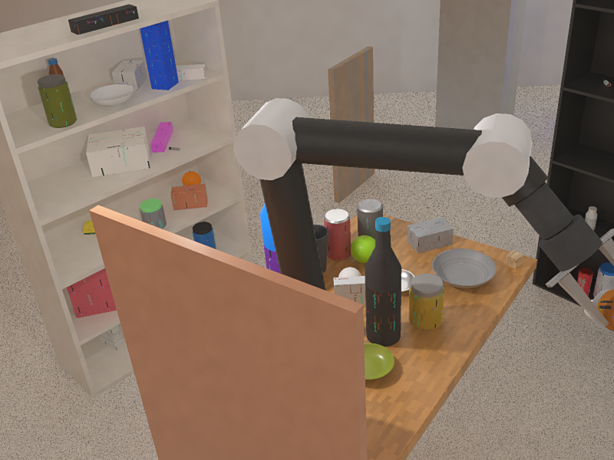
The camera's distance to the block located at (514, 259) comes out to 1.68 m.
As for the bottle located at (383, 289) and the bowl located at (463, 267), the farther away is the bowl.
Of the spot at (107, 248) and the box located at (351, 288), the more distant from the viewpoint is the box located at (351, 288).
The camera's distance to the spot at (496, 120) comes out to 1.01 m.
From the viewpoint of this photo, the spot at (391, 293) is 1.41 m away.
The depth gap between the spot at (396, 379) and the farther spot at (592, 100) is 1.23 m.
The z-distance from the camera to the spot at (59, 428) is 2.47 m.
